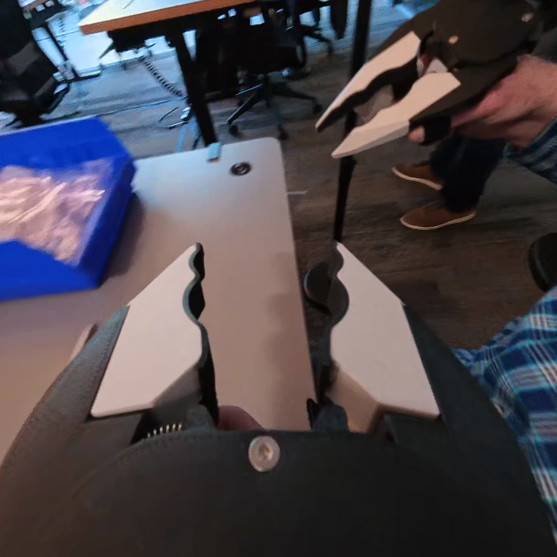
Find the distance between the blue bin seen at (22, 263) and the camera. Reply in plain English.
The distance between the lens and the blue bin seen at (22, 263) is 23.6 cm.
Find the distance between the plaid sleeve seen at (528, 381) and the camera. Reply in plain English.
The distance between the lens and the plaid sleeve seen at (528, 381) is 19.5 cm.
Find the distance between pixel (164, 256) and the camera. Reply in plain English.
The distance between the lens and pixel (164, 256) is 31.6 cm.
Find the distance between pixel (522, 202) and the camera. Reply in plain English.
The distance between the lens and pixel (522, 202) is 126.7 cm.
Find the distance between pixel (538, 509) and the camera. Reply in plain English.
The distance between the lens and pixel (538, 509) is 4.9 cm.
